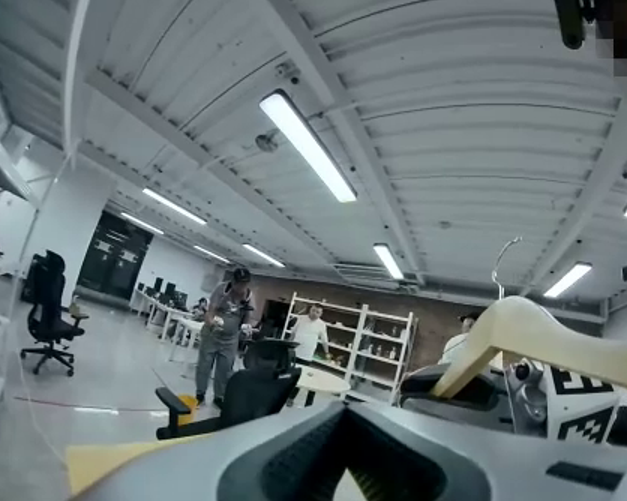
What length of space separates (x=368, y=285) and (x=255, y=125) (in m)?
3.475

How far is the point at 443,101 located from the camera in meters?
1.342

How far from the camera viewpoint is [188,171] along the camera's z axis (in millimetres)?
3225

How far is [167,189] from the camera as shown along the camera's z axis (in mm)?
3891

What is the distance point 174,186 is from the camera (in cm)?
379.0

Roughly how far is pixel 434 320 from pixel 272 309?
3.412m

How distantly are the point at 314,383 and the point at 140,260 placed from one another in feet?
16.740

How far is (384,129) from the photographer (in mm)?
1781

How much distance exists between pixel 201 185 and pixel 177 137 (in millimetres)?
1160

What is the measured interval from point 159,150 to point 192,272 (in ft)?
10.093

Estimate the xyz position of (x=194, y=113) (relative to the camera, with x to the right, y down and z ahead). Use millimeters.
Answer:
(-1227, -1435, 2149)

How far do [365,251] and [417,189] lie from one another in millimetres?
2049

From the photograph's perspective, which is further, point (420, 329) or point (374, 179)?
point (420, 329)

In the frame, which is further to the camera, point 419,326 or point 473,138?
point 419,326

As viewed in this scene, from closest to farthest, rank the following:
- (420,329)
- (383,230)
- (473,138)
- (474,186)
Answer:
(473,138)
(474,186)
(383,230)
(420,329)

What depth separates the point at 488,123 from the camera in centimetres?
131.5

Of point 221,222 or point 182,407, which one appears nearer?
point 182,407

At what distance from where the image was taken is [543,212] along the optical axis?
1669 mm

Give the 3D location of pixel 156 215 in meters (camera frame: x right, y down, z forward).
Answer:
(-3.554, -0.909, 4.836)

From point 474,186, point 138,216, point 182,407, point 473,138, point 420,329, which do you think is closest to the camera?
point 182,407

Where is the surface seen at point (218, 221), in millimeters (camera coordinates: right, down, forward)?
(-2011, -655, 4796)

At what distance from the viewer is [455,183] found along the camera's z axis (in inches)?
78.14

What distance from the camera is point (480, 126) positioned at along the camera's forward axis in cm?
136.8
